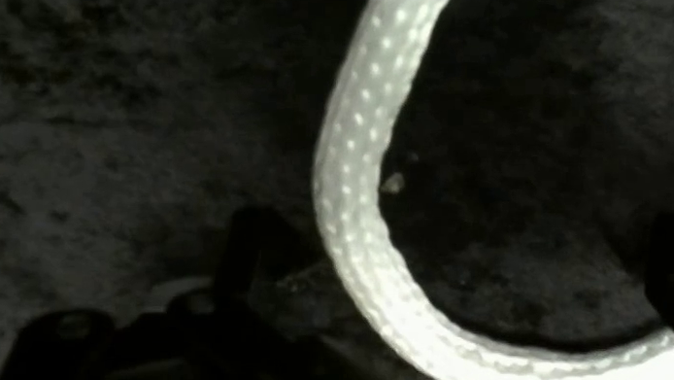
Input: The spot at pixel (48, 252) is how far from the camera?
Output: Roughly 16.0 cm.
Input: The spot at pixel (49, 90) is how far from the camera?
Output: Roughly 14.4 cm.
Input: distance camera the spot at pixel (40, 231)
Output: Roughly 15.7 cm.
Input: If I drew a straight line from the spot at pixel (573, 153) to the spot at pixel (48, 252), how long would it be?
Output: Roughly 11.8 cm.
